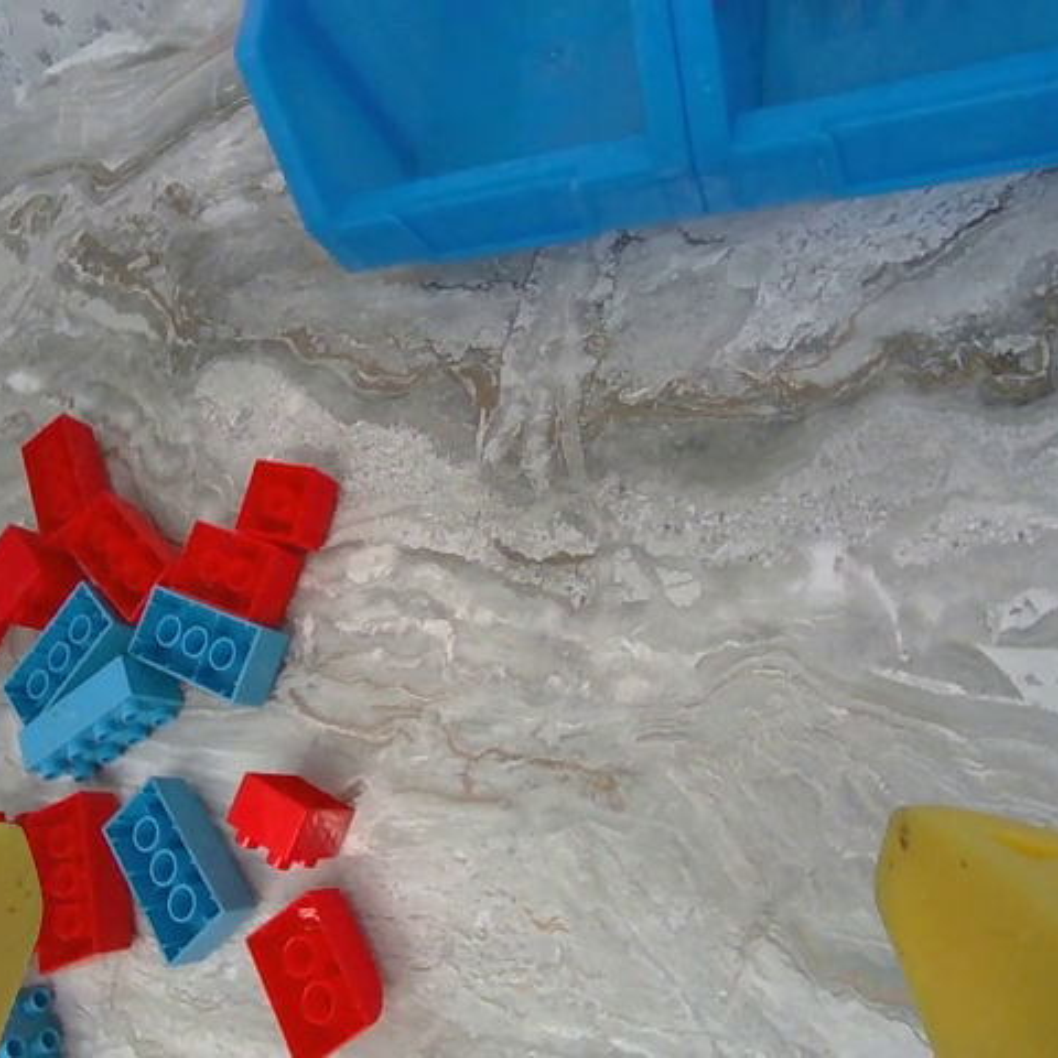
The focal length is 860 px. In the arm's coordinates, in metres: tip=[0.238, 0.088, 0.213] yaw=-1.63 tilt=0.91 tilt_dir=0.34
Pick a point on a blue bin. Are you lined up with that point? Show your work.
Blue bin: pixel (441, 131)
Where the gripper would land if lowered vertically: (752, 856)
Error right in the picture ≈ -0.091 m
Error up in the picture ≈ 0.318 m
Picture right, in the arm's axes = (cos(yaw), sin(yaw)) = (cos(-1.63), sin(-1.63)) = (-0.059, -0.998)
Picture up, in the arm's axes = (-sin(yaw), cos(yaw)) = (0.998, -0.059)
Move = error right × picture right + error up × picture up = -0.091 × (-0.059, -0.998) + 0.318 × (0.998, -0.059) = (0.323, 0.072) m
New position = tip + move = (0.238, 0.088) + (0.323, 0.072) = (0.561, 0.160) m
Length of the move = √(0.323² + 0.072²) = 0.331 m
Lined up (within 0.02 m)? 0.331 ≥ 0.02, so no
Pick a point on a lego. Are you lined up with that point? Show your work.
Lego: pixel (173, 854)
Where the gripper would land if lowered vertically: (752, 856)
Error right in the picture ≈ -0.207 m
Error up in the picture ≈ 0.005 m
Picture right, in the arm's axes = (cos(yaw), sin(yaw)) = (cos(-1.63), sin(-1.63)) = (-0.059, -0.998)
Picture up, in the arm's axes = (-sin(yaw), cos(yaw)) = (0.998, -0.059)
Move = error right × picture right + error up × picture up = -0.207 × (-0.059, -0.998) + 0.005 × (0.998, -0.059) = (0.017, 0.206) m
New position = tip + move = (0.238, 0.088) + (0.017, 0.206) = (0.255, 0.294) m
Length of the move = √(0.017² + 0.206²) = 0.207 m
Lined up (within 0.02 m)? 0.207 ≥ 0.02, so no
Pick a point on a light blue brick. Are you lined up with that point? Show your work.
Light blue brick: pixel (192, 640)
Where the gripper would land if lowered vertically: (752, 856)
Error right in the picture ≈ -0.207 m
Error up in the picture ≈ 0.088 m
Picture right, in the arm's axes = (cos(yaw), sin(yaw)) = (cos(-1.63), sin(-1.63)) = (-0.059, -0.998)
Picture up, in the arm's axes = (-sin(yaw), cos(yaw)) = (0.998, -0.059)
Move = error right × picture right + error up × picture up = -0.207 × (-0.059, -0.998) + 0.088 × (0.998, -0.059) = (0.100, 0.201) m
New position = tip + move = (0.238, 0.088) + (0.100, 0.201) = (0.338, 0.289) m
Length of the move = √(0.100² + 0.201²) = 0.225 m
Lined up (within 0.02 m)? 0.225 ≥ 0.02, so no
